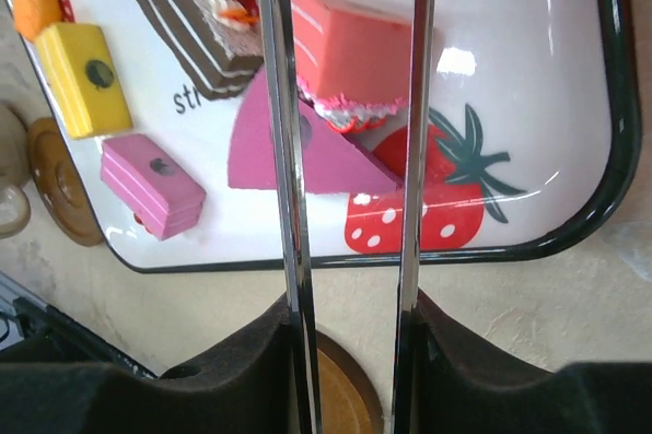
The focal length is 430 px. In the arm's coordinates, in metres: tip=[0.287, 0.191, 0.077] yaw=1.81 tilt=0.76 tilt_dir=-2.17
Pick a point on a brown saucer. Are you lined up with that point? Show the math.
Brown saucer: at (55, 174)
Spot straight below the gripper: (417, 243)
Gap right in the image ≈ -0.340 m
Gap up in the image ≈ -0.002 m
Image right, in the arm's axes = (cos(yaw), sin(yaw)) = (cos(1.81), sin(1.81)) = (-0.237, 0.972)
Image up, in the arm's axes = (-sin(yaw), cos(yaw)) = (-0.972, -0.237)
Move = gap right × image right + gap up × image up = -0.340 × (-0.237, 0.972) + (-0.002) × (-0.972, -0.237) = (0.083, -0.330) m
Goal = tip + move = (0.287, 0.191) + (0.083, -0.330) = (0.370, -0.139) m
Distance to move = √(0.083² + (-0.330)²) = 0.340 m
Lined up (within 0.02 m)? 0.340 ≥ 0.02, so no
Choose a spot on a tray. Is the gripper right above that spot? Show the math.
Tray: at (533, 59)
Spot straight below the gripper: (417, 243)
Gap right in the image ≈ 0.038 m
Gap up in the image ≈ 0.074 m
Image right, in the arm's axes = (cos(yaw), sin(yaw)) = (cos(1.81), sin(1.81)) = (-0.237, 0.972)
Image up, in the arm's axes = (-sin(yaw), cos(yaw)) = (-0.972, -0.237)
Move = gap right × image right + gap up × image up = 0.038 × (-0.237, 0.972) + 0.074 × (-0.972, -0.237) = (-0.081, 0.019) m
Goal = tip + move = (0.287, 0.191) + (-0.081, 0.019) = (0.206, 0.210) m
Distance to move = √((-0.081)² + 0.019²) = 0.083 m
Lined up (within 0.02 m)? 0.083 ≥ 0.02, so no
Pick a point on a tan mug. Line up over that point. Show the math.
Tan mug: at (15, 212)
Spot straight below the gripper: (417, 243)
Gap right in the image ≈ -0.357 m
Gap up in the image ≈ -0.032 m (measured parallel to the ground, though from here the point appears above the landing spot)
Image right, in the arm's axes = (cos(yaw), sin(yaw)) = (cos(1.81), sin(1.81)) = (-0.237, 0.972)
Image up, in the arm's axes = (-sin(yaw), cos(yaw)) = (-0.972, -0.237)
Move = gap right × image right + gap up × image up = -0.357 × (-0.237, 0.972) + (-0.032) × (-0.972, -0.237) = (0.116, -0.339) m
Goal = tip + move = (0.287, 0.191) + (0.116, -0.339) = (0.403, -0.148) m
Distance to move = √(0.116² + (-0.339)²) = 0.358 m
Lined up already (within 0.02 m)? 0.358 ≥ 0.02, so no
